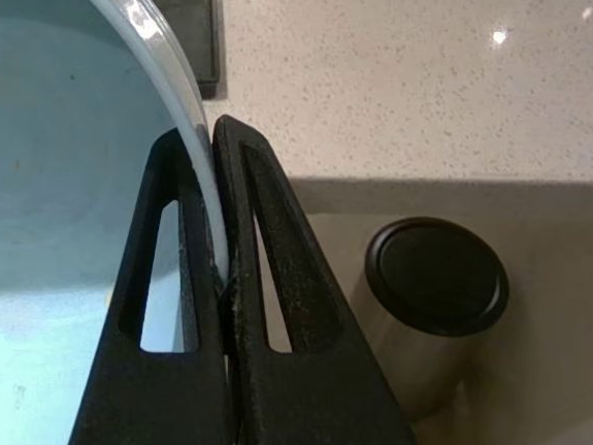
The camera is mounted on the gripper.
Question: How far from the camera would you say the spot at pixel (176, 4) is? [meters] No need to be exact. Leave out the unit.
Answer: 0.51

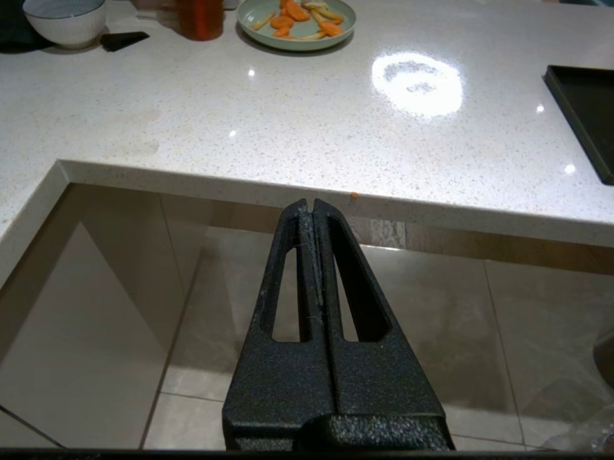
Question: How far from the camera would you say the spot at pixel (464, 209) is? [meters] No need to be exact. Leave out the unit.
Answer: 0.47

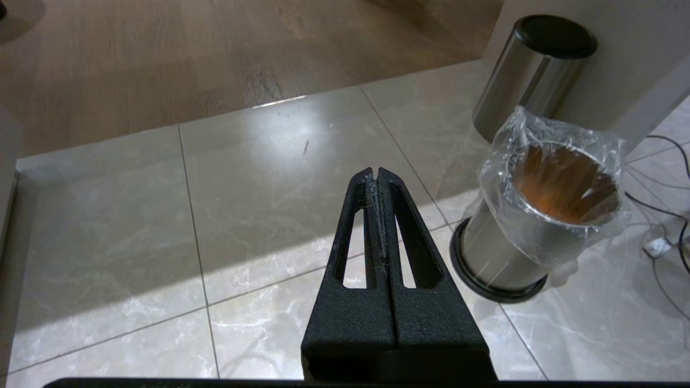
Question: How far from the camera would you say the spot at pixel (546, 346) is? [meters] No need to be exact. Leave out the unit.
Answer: 0.74

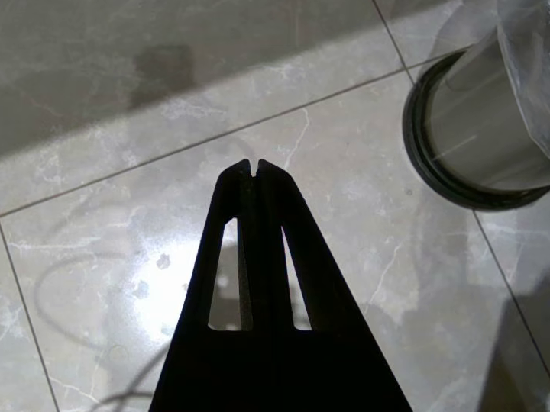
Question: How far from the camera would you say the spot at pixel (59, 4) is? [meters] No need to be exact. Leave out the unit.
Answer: 0.70

